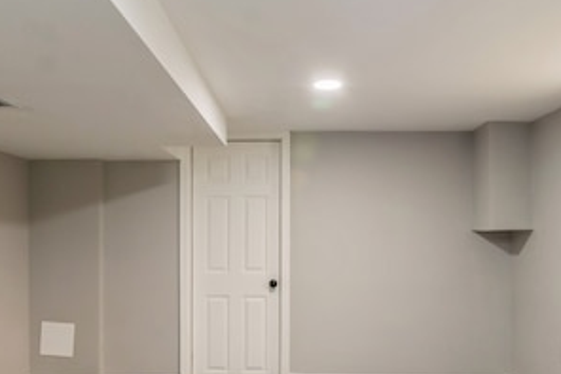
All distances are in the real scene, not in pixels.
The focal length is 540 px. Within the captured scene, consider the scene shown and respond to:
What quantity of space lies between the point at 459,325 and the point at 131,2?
150 inches

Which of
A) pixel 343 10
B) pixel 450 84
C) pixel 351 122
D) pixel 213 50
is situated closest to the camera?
pixel 343 10

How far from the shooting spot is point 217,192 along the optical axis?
479 cm

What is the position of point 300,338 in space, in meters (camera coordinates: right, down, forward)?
(0.17, 1.32, 4.60)

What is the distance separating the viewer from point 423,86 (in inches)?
129

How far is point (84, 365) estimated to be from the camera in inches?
177

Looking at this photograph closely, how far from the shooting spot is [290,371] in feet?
15.0

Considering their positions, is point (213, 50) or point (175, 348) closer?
point (213, 50)

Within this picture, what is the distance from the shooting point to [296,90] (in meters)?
3.37

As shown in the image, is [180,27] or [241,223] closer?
[180,27]

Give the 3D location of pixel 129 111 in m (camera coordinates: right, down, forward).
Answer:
(-0.79, -0.39, 2.92)

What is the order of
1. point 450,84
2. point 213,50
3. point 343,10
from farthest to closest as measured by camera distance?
point 450,84, point 213,50, point 343,10

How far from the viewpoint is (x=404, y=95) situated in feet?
11.5

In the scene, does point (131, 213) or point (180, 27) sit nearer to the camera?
point (180, 27)

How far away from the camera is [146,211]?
184 inches

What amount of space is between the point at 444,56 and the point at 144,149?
231cm

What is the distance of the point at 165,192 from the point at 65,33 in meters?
2.90

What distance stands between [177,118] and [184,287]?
1958mm

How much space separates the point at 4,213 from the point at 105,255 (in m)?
0.84

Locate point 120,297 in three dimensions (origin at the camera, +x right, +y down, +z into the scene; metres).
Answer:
(-1.37, 0.95, 4.62)

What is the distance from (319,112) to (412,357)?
222cm

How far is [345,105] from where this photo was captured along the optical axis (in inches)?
148

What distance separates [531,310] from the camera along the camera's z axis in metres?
4.14
